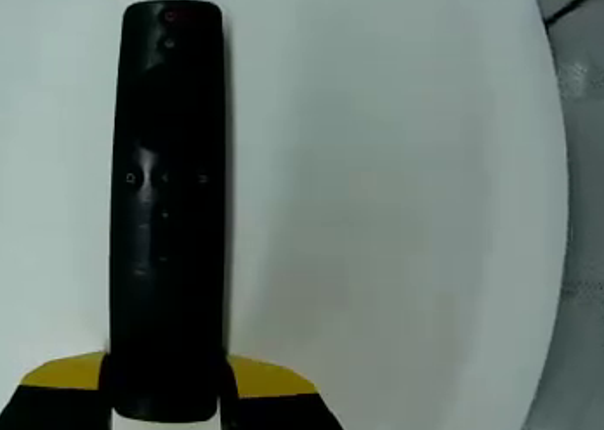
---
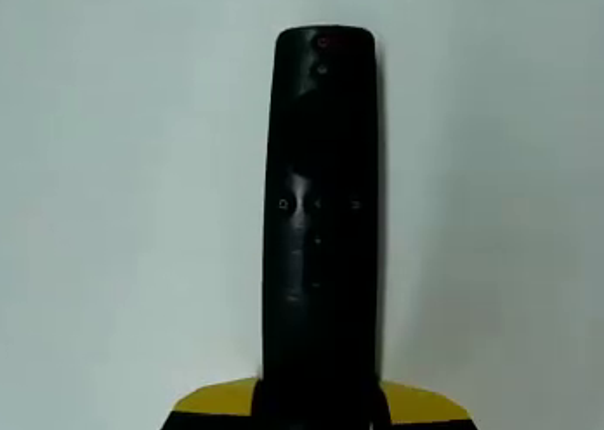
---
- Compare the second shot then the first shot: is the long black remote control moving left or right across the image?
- left
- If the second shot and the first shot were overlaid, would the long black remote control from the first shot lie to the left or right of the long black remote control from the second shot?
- left
